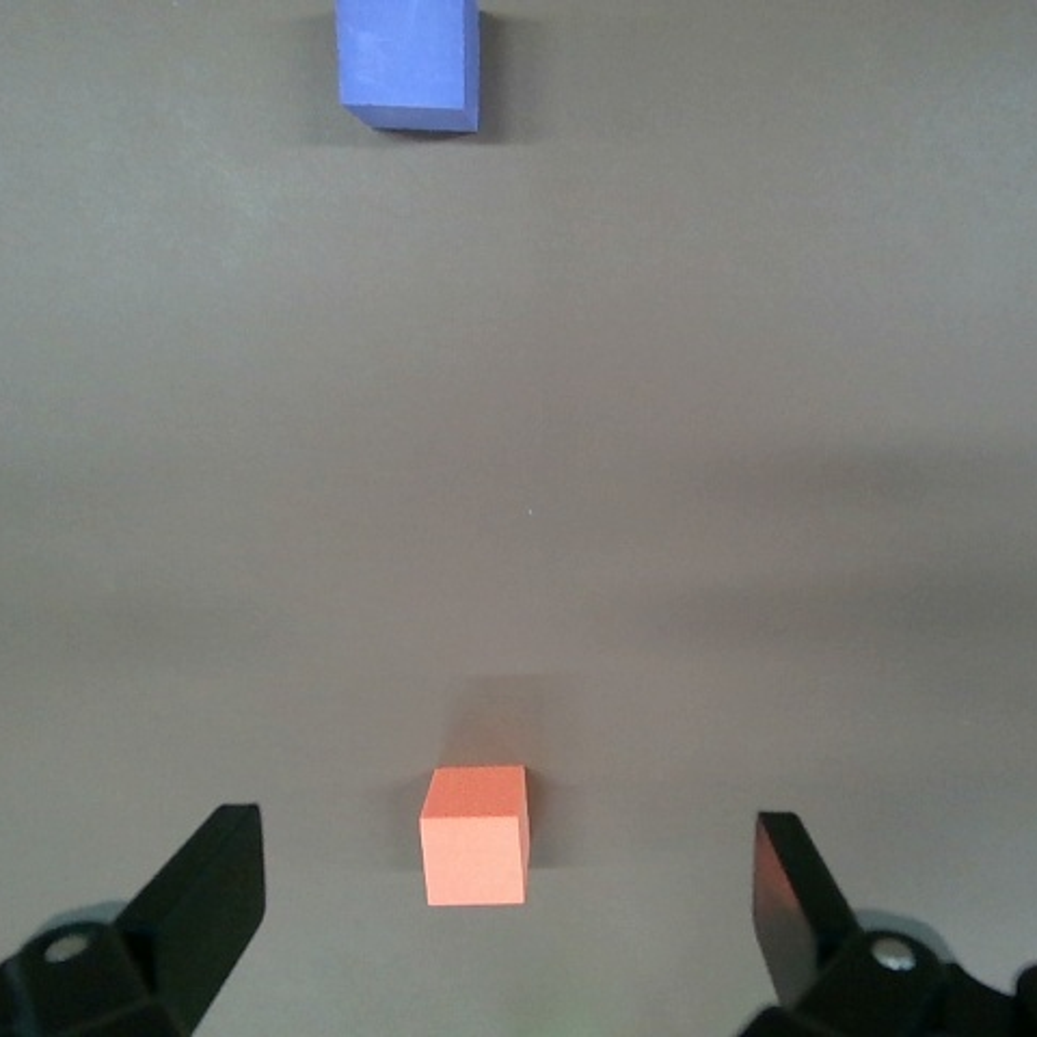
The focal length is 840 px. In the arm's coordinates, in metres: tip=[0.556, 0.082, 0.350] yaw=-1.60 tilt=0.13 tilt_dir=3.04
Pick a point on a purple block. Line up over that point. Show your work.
Purple block: pixel (409, 61)
Where the gripper would land: (553, 478)
Offset right in the image ≈ -0.064 m
Offset up in the image ≈ 0.214 m
Image right, in the arm's axes = (cos(yaw), sin(yaw)) = (cos(-1.60), sin(-1.60)) = (-0.029, -1.000)
Image up, in the arm's axes = (-sin(yaw), cos(yaw)) = (1.000, -0.029)
Move = offset right × image right + offset up × image up = -0.064 × (-0.029, -1.000) + 0.214 × (1.000, -0.029) = (0.216, 0.058) m
Target = tip + move = (0.556, 0.082) + (0.216, 0.058) = (0.772, 0.140) m
Length of the move = √(0.216² + 0.058²) = 0.224 m
Lined up before moving (within 0.02 m)? 0.224 ≥ 0.02, so no
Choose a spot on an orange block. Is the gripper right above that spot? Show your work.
Orange block: pixel (476, 835)
Where the gripper would land: (553, 478)
Offset right in the image ≈ -0.049 m
Offset up in the image ≈ -0.213 m
Image right, in the arm's axes = (cos(yaw), sin(yaw)) = (cos(-1.60), sin(-1.60)) = (-0.029, -1.000)
Image up, in the arm's axes = (-sin(yaw), cos(yaw)) = (1.000, -0.029)
Move = offset right × image right + offset up × image up = -0.049 × (-0.029, -1.000) + (-0.213) × (1.000, -0.029) = (-0.212, 0.055) m
Target = tip + move = (0.556, 0.082) + (-0.212, 0.055) = (0.344, 0.137) m
Length of the move = √((-0.212)² + 0.055²) = 0.219 m
Lined up (within 0.02 m)? 0.219 ≥ 0.02, so no
